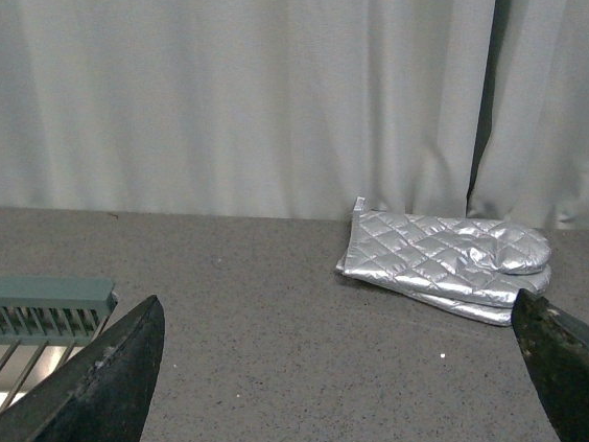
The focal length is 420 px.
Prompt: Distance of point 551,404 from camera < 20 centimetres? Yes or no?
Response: Yes.

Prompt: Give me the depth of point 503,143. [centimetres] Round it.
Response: 56 centimetres.

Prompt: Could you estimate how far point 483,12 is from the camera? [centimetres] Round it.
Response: 48 centimetres.

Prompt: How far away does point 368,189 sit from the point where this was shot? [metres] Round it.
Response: 0.63 metres.

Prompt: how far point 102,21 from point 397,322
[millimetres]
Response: 507 millimetres.

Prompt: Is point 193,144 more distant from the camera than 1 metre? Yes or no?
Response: No.

